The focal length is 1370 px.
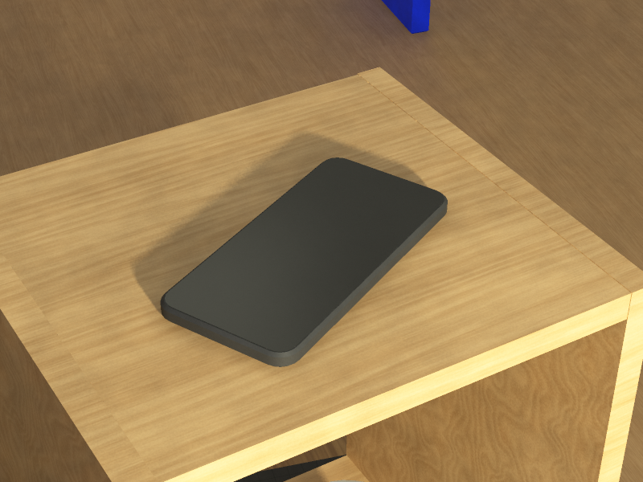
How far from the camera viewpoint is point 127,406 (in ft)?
1.84

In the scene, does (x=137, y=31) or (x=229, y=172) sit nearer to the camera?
(x=229, y=172)

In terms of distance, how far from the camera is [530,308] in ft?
2.02

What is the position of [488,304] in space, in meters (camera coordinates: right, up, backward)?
(0.075, -0.029, -0.617)

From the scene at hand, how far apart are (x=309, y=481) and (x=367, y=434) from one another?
2.24 inches

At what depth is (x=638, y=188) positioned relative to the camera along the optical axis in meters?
2.51

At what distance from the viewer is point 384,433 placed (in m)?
0.90

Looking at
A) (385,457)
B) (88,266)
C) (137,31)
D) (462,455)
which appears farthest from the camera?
(137,31)

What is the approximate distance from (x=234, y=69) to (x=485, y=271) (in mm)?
2269

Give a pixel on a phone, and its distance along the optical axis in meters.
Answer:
[304,261], 0.628 meters

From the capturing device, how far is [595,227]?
2409 mm

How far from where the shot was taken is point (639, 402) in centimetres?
204.3

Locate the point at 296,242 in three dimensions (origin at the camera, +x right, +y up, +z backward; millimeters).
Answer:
(-12, -1, -640)

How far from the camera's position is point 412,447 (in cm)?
87.0

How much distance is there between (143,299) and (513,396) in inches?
9.07

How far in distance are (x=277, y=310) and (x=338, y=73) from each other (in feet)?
7.50

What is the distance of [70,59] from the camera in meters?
2.89

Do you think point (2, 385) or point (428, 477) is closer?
point (2, 385)
